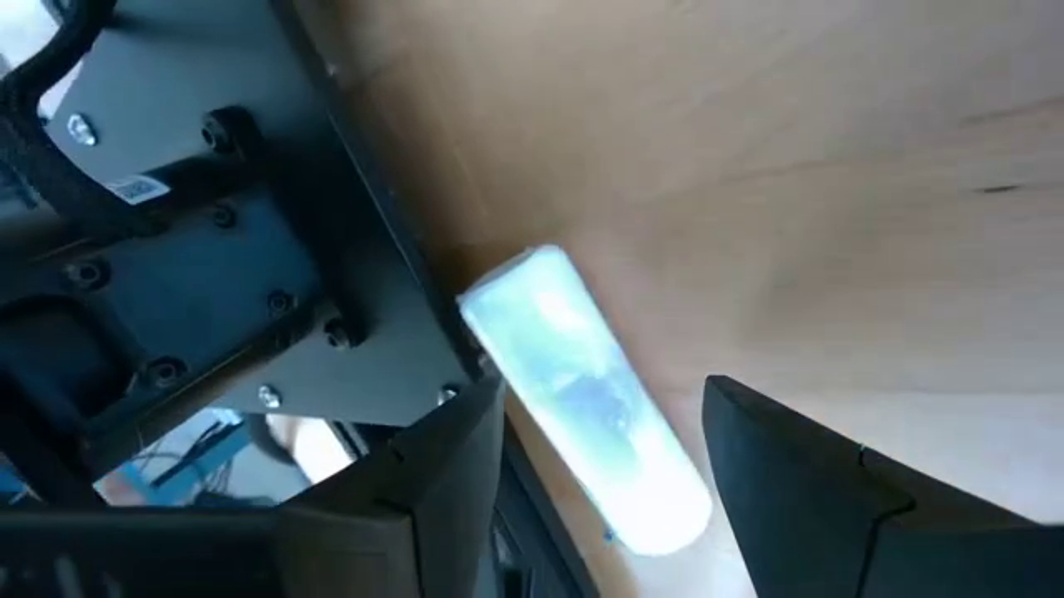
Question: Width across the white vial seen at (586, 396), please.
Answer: around 25 mm

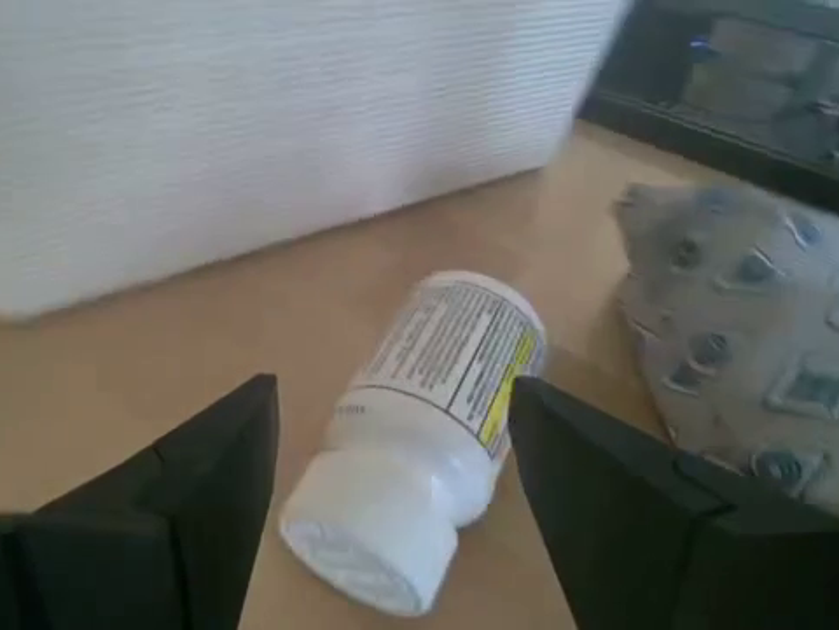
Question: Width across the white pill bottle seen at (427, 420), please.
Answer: around 44 mm

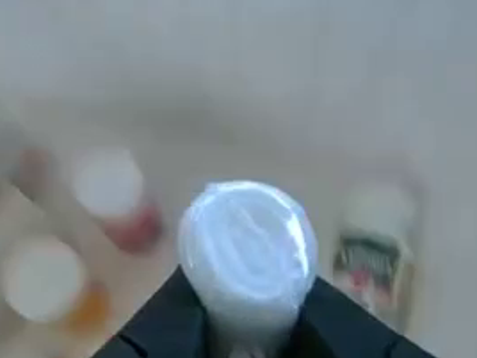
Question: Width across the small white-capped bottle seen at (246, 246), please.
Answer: around 21 mm

